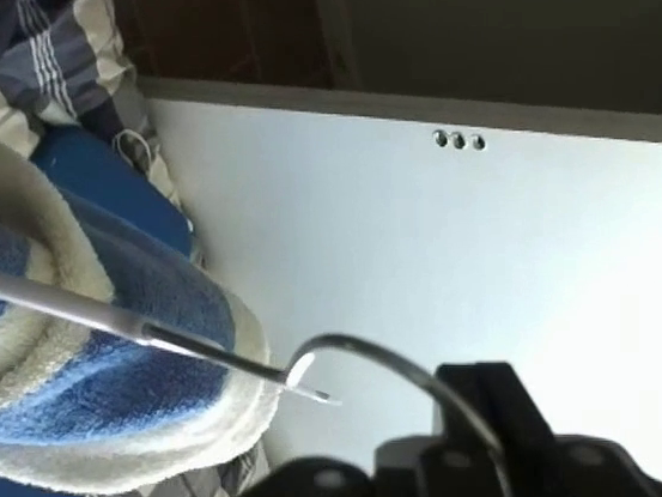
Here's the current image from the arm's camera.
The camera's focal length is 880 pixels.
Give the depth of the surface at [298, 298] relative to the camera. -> 1.52m
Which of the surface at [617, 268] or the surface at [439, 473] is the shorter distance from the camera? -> The surface at [439, 473]
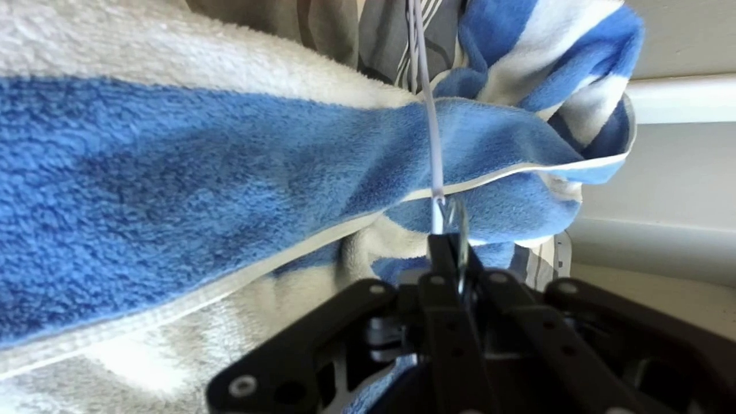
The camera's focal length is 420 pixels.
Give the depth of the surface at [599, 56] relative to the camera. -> 0.39m
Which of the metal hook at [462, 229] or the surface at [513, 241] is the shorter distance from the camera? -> The metal hook at [462, 229]
